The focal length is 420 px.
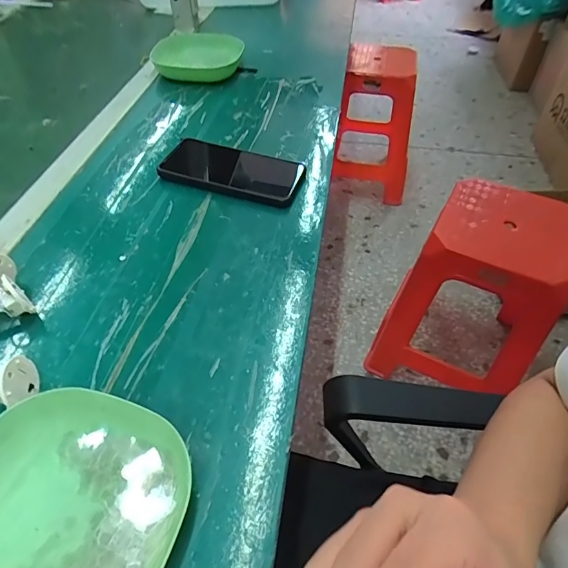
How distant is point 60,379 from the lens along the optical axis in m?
0.322

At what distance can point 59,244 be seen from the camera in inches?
16.54

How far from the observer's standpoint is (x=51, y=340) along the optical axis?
0.345 meters

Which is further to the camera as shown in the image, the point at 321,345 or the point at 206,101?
the point at 321,345

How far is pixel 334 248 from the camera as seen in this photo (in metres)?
1.486

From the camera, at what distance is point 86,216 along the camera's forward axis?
44.8 cm

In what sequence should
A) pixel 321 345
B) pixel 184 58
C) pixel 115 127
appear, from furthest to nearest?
pixel 321 345, pixel 184 58, pixel 115 127

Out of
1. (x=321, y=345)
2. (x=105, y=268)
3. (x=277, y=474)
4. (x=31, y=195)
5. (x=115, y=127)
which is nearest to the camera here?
(x=277, y=474)

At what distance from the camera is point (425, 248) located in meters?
0.842

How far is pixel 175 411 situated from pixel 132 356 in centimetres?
6.2

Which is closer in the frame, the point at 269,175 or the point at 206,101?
the point at 269,175

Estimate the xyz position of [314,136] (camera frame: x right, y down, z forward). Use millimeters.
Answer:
(40, -196, 556)

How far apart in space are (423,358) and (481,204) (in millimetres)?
382

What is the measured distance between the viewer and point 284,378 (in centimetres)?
32.4

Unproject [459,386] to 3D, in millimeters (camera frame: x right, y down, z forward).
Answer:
(426, 248, 1010)

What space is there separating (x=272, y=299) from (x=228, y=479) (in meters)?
0.156

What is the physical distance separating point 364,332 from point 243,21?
0.885 m

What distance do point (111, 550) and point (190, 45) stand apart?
0.716 metres

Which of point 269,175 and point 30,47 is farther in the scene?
point 30,47

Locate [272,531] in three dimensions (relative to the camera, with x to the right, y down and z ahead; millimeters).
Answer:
(-7, 154, 259)

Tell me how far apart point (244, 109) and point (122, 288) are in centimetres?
36.1

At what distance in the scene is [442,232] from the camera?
0.831 m

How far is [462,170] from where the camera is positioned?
185.9 cm
